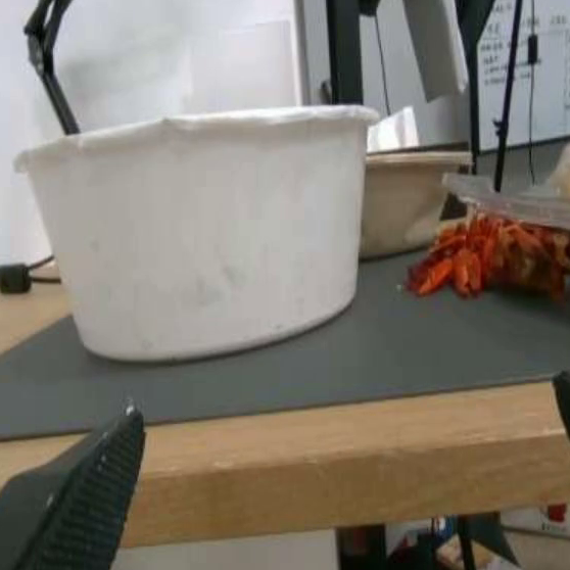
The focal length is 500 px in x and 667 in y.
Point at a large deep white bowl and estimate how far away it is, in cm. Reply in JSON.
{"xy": [201, 237], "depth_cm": 25.0}
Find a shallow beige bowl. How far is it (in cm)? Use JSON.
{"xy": [407, 201], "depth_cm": 46.0}
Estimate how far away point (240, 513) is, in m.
0.167
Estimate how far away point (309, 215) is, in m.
0.273
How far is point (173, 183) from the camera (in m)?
0.241
